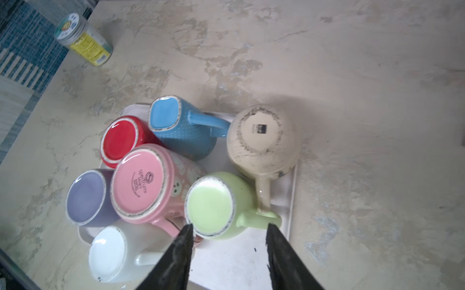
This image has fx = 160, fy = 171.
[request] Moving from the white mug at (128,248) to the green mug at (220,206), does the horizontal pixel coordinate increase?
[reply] yes
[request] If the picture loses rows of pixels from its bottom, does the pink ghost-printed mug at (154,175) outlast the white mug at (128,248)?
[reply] yes
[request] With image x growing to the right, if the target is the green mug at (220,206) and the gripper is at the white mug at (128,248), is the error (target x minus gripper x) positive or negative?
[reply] positive
